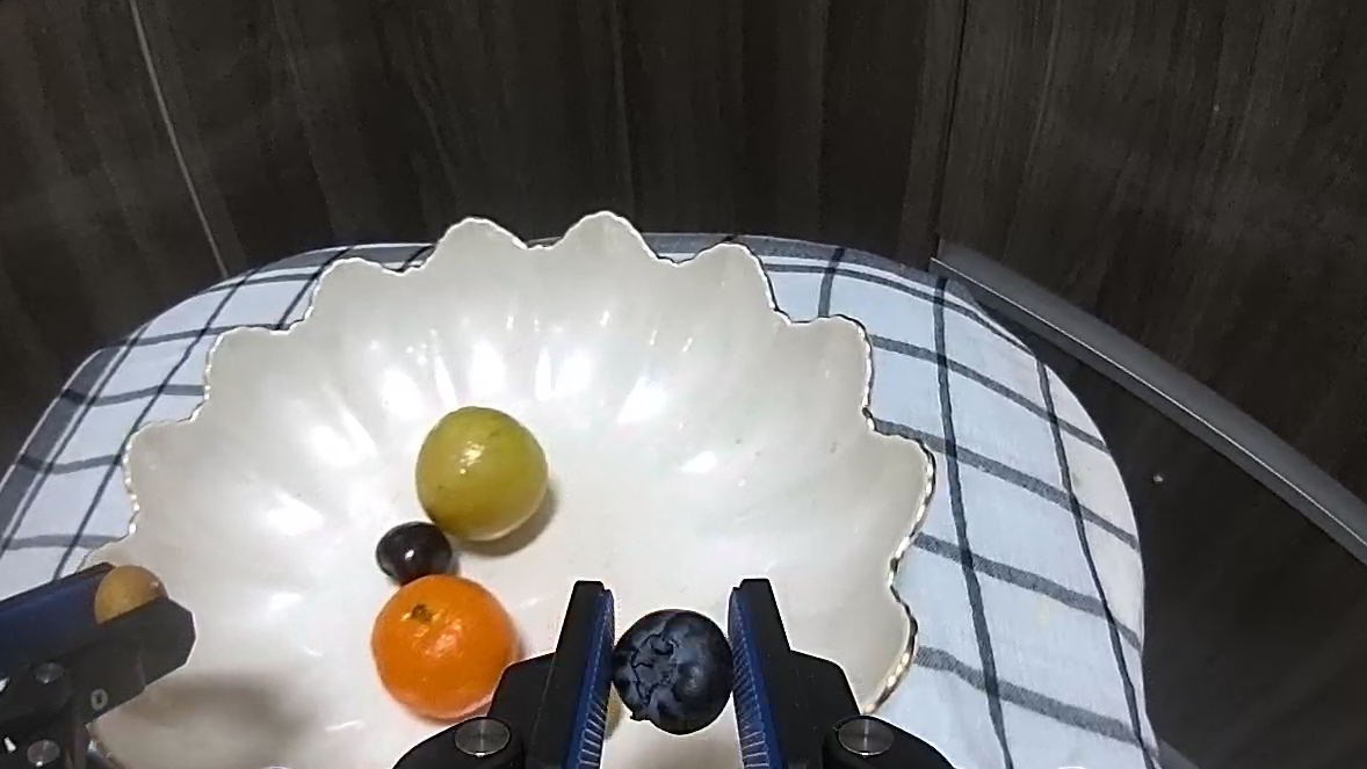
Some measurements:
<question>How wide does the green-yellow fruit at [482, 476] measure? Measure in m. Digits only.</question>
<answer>0.05</answer>
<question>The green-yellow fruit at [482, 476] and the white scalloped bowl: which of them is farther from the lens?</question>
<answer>white scalloped bowl</answer>
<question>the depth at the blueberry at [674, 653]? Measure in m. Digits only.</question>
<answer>0.12</answer>
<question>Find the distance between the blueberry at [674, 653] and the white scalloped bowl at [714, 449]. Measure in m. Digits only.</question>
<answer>0.16</answer>
